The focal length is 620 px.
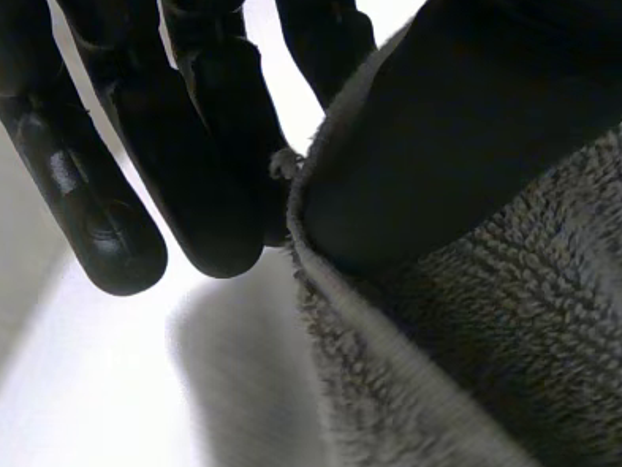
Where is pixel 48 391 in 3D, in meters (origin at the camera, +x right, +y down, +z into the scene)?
(-0.217, 0.131, 0.498)

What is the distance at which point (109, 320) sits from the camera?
0.48m

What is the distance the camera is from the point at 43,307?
59.5cm

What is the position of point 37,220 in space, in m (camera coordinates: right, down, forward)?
(-0.267, -0.012, 0.600)

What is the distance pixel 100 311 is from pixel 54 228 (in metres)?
0.15

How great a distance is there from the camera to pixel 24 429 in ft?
1.61

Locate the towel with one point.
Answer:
(545, 423)

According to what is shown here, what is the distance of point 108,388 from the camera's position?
0.43 meters

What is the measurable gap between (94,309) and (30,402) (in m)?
0.10

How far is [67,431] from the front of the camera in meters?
0.44

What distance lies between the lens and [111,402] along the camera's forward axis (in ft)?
1.38

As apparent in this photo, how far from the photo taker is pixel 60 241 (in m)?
0.61

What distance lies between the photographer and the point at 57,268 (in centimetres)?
61.1
